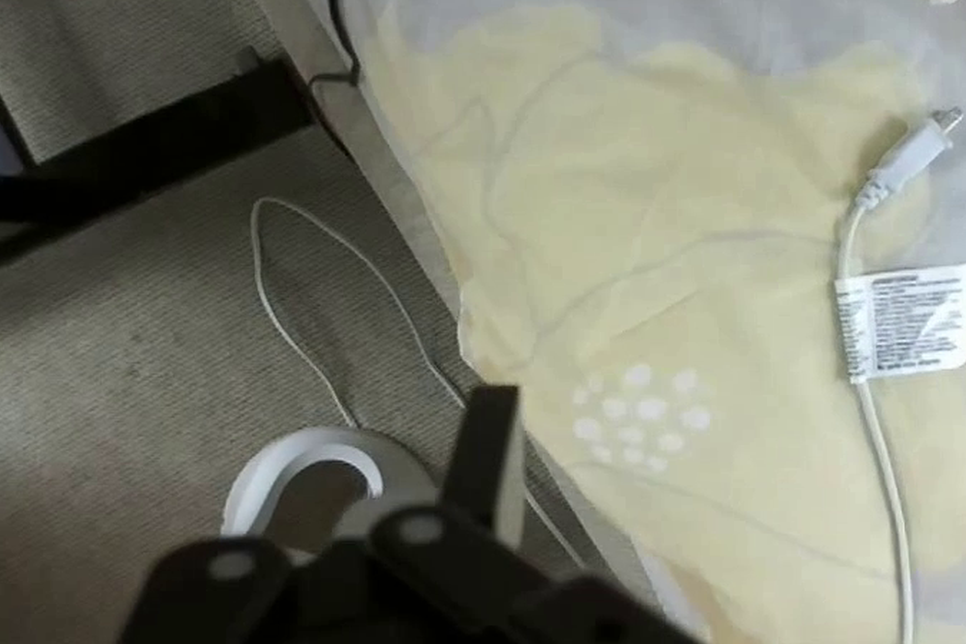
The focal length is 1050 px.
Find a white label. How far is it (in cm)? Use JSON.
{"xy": [903, 311], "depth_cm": 52.4}
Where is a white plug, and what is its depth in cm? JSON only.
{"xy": [922, 146], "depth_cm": 50.8}
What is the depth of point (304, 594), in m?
0.111
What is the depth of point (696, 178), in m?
0.513
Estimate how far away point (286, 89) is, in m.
1.115
